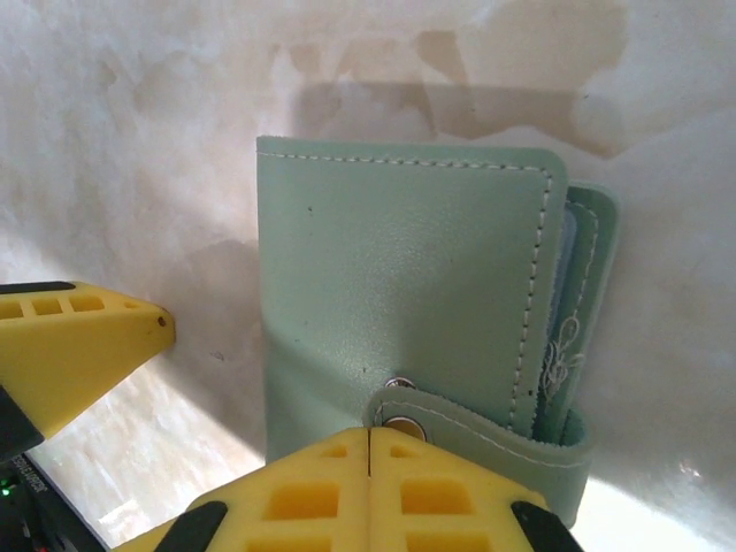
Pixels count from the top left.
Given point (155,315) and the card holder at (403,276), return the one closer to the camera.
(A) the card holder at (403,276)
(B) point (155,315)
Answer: A
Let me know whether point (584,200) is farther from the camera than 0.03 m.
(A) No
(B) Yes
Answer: B
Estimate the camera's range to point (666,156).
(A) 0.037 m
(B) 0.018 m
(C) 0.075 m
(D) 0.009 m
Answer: C
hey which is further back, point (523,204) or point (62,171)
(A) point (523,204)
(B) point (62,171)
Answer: B
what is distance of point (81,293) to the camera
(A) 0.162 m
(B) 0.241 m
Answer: A
